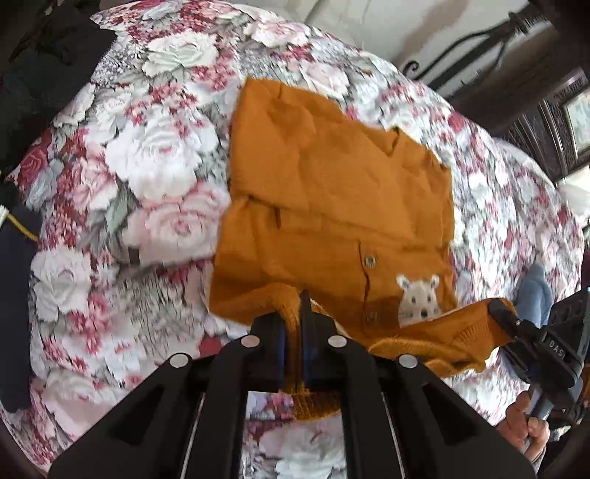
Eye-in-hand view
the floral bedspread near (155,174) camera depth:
17.3 cm
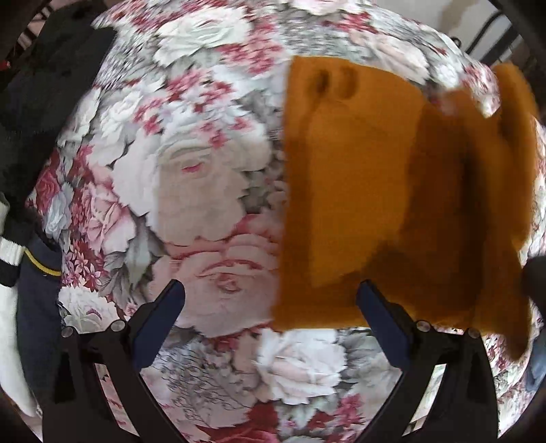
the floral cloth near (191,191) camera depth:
12.7 cm
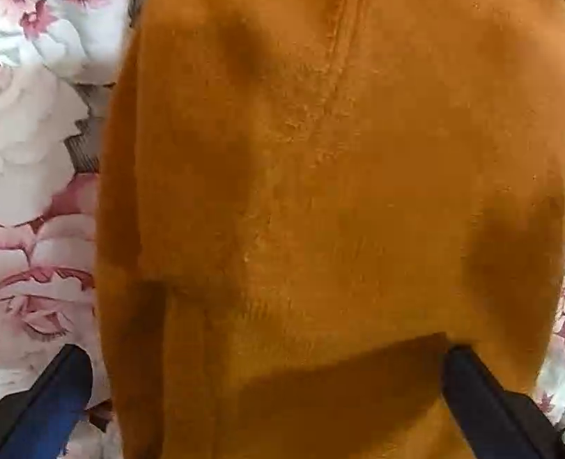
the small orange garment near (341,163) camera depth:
9.4 cm
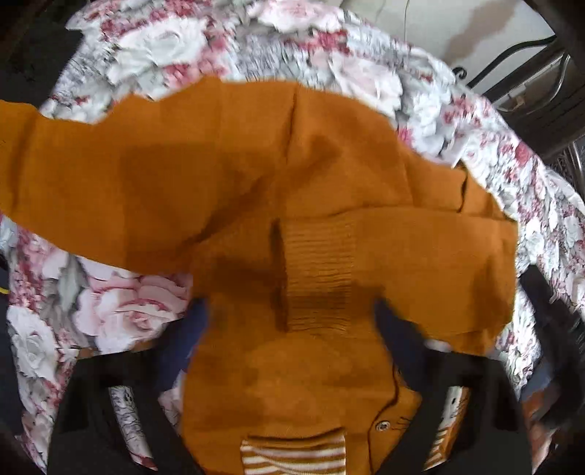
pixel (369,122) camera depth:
10.8 cm
